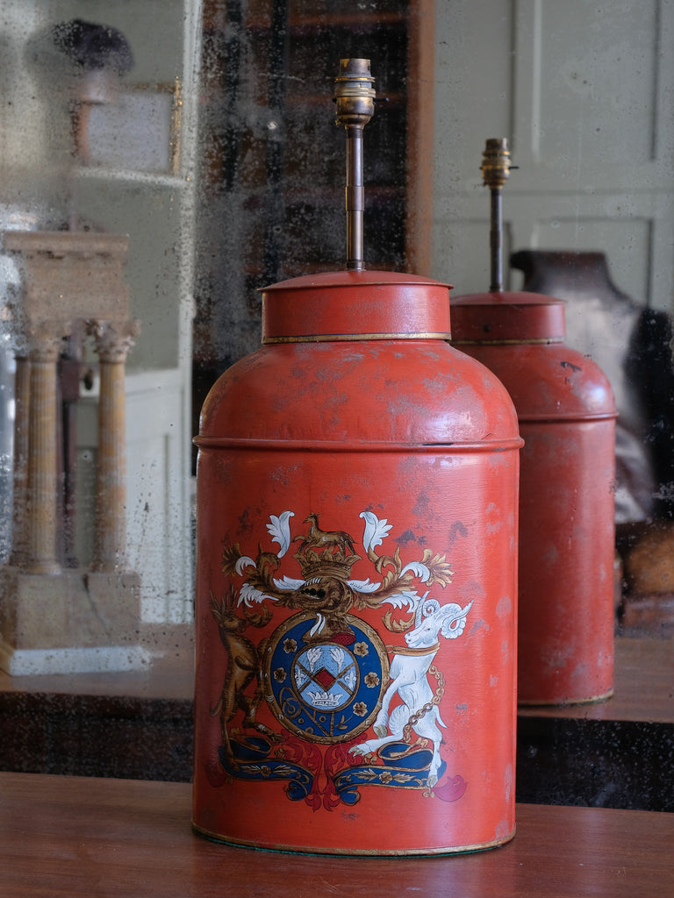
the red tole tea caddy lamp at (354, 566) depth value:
130 cm
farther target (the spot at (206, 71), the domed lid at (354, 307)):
The spot at (206, 71)
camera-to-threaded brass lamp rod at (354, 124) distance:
138 cm
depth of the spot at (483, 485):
133 cm
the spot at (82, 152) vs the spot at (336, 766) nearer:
The spot at (336, 766)
